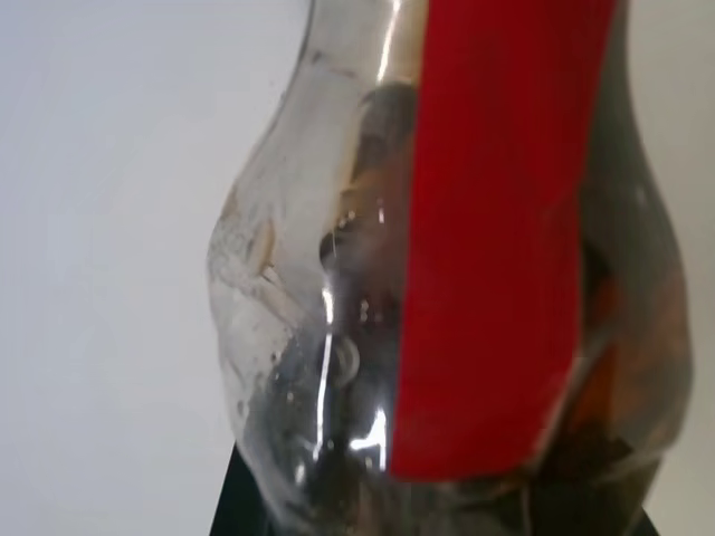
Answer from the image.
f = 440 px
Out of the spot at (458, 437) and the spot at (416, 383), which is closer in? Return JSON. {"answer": "spot at (458, 437)"}
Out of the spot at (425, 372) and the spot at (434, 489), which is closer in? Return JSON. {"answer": "spot at (434, 489)"}
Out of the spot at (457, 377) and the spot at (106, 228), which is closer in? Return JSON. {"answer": "spot at (457, 377)"}
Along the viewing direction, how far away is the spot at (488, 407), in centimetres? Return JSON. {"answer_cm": 8.9}
